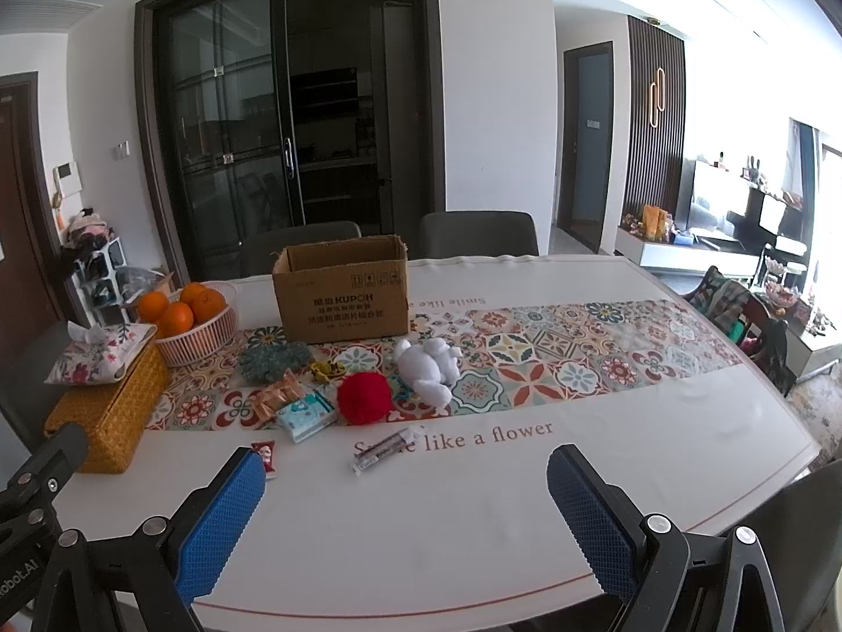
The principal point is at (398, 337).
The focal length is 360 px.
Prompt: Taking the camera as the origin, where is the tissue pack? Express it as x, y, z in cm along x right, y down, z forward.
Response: (-13.4, 9.1, 47.4)

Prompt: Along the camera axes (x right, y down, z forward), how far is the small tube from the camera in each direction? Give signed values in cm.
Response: (-2.0, 12.9, 44.2)

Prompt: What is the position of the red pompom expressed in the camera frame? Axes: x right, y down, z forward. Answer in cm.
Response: (-5.5, 6.6, 47.3)

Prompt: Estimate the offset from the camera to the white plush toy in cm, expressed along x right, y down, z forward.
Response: (3.3, 2.9, 51.4)

